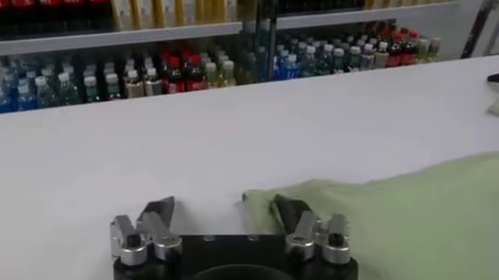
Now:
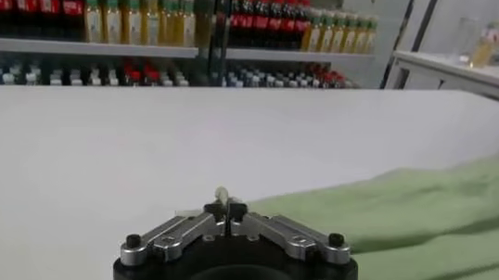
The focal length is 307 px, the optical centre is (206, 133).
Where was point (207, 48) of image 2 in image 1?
[253, 20]
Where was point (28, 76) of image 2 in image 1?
[60, 76]
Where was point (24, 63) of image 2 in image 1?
[56, 62]
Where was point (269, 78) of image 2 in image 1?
[326, 46]
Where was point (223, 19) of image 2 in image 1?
out of view
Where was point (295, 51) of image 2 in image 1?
[357, 10]
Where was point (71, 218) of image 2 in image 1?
out of view
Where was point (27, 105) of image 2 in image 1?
[42, 145]
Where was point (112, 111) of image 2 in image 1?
[157, 142]
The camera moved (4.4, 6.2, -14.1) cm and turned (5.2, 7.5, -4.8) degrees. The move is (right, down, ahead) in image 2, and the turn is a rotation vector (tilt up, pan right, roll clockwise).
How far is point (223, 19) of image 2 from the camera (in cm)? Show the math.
In image 1: out of view, so can't triangulate
Estimated depth ≈ 115.1 cm
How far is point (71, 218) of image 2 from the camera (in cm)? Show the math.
In image 1: out of view, so can't triangulate
Estimated depth ≈ 25.0 cm
